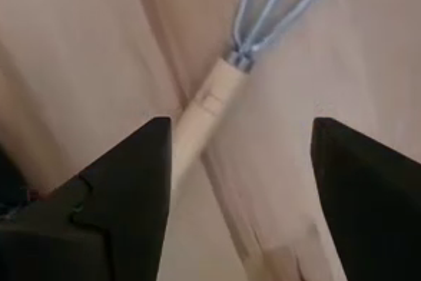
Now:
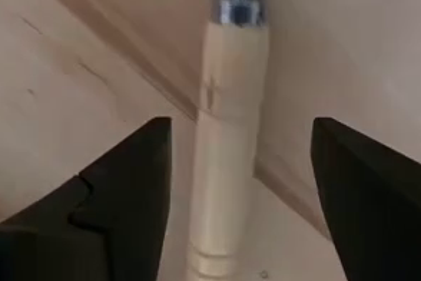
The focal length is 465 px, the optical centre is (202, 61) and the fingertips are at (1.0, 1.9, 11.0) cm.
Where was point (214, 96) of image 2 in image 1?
[206, 98]
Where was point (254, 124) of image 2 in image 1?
[219, 119]
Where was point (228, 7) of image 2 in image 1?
[234, 56]
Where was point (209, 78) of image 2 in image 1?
[208, 87]
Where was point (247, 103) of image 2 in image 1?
[222, 107]
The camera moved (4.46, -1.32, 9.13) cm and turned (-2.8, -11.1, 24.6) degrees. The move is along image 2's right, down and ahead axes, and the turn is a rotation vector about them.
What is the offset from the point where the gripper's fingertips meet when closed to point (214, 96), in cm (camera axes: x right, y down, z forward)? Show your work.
Same point in image 1: (206, 98)
Lens distortion: small
Corrected for the turn = (206, 98) rotated by (2.8, 11.1, -24.6) degrees = (305, 52)
Disparity in x = 305 - 214 = 91 px
Pixels from centre = 305 - 202 = 103 px
Depth = (focal length * move right - pixels from centre * move ahead) / disparity = (465 * 4.46 - 103 * 9.13) / 91 = (2073.9 - 940.39) / 91 = 1133.51 / 91 = 12.5 cm
Right of the camera = (x - centre x) * depth / focal length = (214 - 202) * 12.5 / 465 = 0.3 cm
Down from the camera = (y - centre y) * depth / focal length = (96 - 61) * 12.5 / 465 = 0.9 cm
From the fingertips = (right, down, depth) - fingertips = (0.3, 0.9, 12.5) - (1.0, 1.9, 11.0) = (-0.7, -1.0, 1.5) cm
Between the fingers? no
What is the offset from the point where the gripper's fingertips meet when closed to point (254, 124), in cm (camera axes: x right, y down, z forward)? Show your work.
Same point in image 1: (219, 119)
Lens distortion: small
Corrected for the turn = (219, 119) rotated by (2.8, 11.1, -24.6) degrees = (327, 66)
Disparity in x = 327 - 254 = 73 px
Pixels from centre = 327 - 202 = 125 px
Depth = (focal length * move right - pixels from centre * move ahead) / disparity = (465 * 4.46 - 125 * 9.13) / 73 = (2073.9 - 1141.25) / 73 = 932.65 / 73 = 12.8 cm
Right of the camera = (x - centre x) * depth / focal length = (254 - 202) * 12.8 / 465 = 1.4 cm
Down from the camera = (y - centre y) * depth / focal length = (124 - 61) * 12.8 / 465 = 1.7 cm
From the fingertips = (right, down, depth) - fingertips = (1.4, 1.7, 12.8) - (1.0, 1.9, 11.0) = (0.4, -0.2, 1.8) cm
Between the fingers? no
